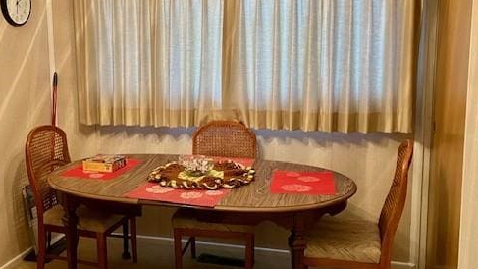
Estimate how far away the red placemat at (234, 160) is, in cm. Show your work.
Edge pixels: (204, 156), (254, 163)
Physical span ≈ 33.5 cm
Span in the image = √((254 − 204)² + (163 − 156)²) = 50 px
Focal length ≈ 510 px
Depth = focal length × physical span / span in the image = 510 × 33.5 / 50 = 341.7 cm
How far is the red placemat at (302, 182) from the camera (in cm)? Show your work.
Edge pixels: (270, 182), (335, 183)
Physical span ≈ 35.9 cm
Span in the image = √((335 − 270)² + (183 − 182)²) = 65 px
Depth = focal length × physical span / span in the image = 510 × 35.9 / 65 = 281.7 cm
